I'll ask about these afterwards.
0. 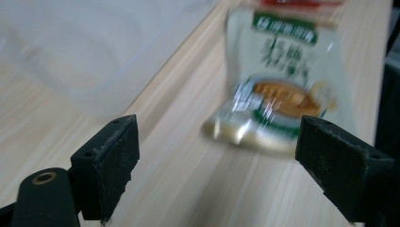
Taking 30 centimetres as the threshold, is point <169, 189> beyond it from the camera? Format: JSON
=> {"answer": false}
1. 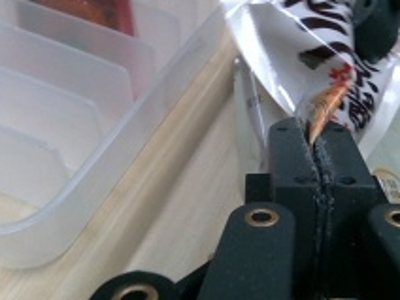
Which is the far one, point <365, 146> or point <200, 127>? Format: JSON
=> {"answer": "point <200, 127>"}
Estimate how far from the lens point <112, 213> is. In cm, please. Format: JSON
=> {"answer_cm": 22.7}
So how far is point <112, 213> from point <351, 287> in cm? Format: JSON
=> {"answer_cm": 16.5}
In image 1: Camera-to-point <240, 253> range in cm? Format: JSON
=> {"answer_cm": 6.3}
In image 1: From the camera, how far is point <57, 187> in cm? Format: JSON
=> {"answer_cm": 19.8}
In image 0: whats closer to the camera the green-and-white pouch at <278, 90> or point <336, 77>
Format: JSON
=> {"answer": "green-and-white pouch at <278, 90>"}
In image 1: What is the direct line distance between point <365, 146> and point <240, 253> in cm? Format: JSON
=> {"answer_cm": 10.1}
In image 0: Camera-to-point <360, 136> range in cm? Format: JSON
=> {"answer_cm": 17.2}
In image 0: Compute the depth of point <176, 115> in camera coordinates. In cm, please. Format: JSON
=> {"answer_cm": 17.6}
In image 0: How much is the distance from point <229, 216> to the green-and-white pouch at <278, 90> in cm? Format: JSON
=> {"answer_cm": 10.5}
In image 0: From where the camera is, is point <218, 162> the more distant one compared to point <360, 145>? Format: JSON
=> {"answer": true}
